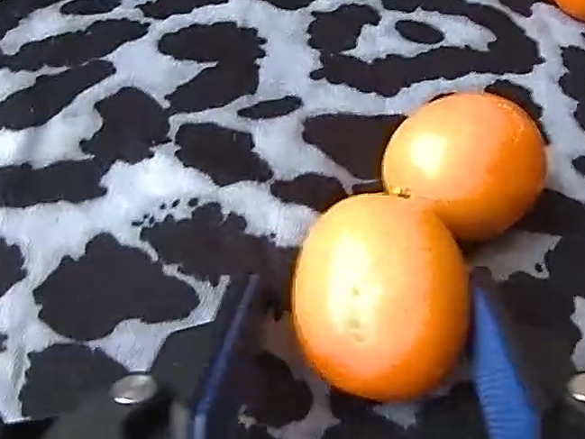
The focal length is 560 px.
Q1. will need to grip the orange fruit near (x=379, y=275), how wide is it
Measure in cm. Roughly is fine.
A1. Probably around 4 centimeters.

